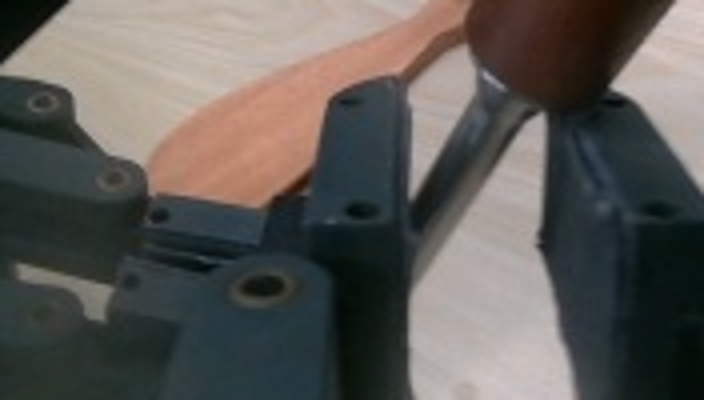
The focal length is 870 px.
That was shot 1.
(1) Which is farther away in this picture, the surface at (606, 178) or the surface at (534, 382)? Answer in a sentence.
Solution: For the surface at (606, 178) versus the surface at (534, 382), the deeper object is the surface at (534, 382).
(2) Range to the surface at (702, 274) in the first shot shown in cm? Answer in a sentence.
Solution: The camera is separated from the surface at (702, 274) in the first shot shown by 7.5 centimetres.
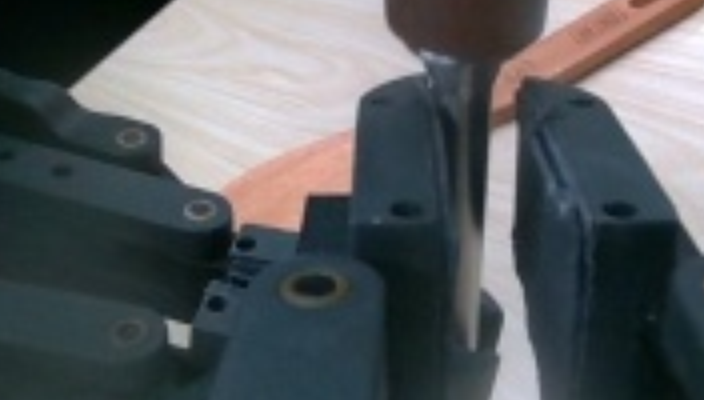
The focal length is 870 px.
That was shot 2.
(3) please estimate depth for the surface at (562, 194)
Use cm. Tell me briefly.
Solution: The depth of the surface at (562, 194) is 8.3 centimetres.
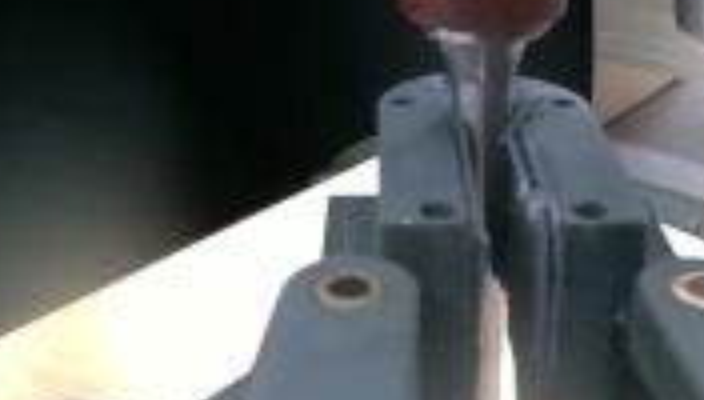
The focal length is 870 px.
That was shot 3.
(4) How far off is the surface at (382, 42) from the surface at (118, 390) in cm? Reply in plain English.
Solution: Straight-line distance, the surface at (118, 390) to the surface at (382, 42): 122.0 centimetres.
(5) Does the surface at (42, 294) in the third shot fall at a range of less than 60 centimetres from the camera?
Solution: No
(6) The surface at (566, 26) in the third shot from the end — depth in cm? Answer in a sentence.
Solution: The surface at (566, 26) in the third shot from the end is at a depth of 8.7 centimetres.
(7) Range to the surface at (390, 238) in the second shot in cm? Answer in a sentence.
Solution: The range from the camera to the surface at (390, 238) in the second shot is 7.8 centimetres.
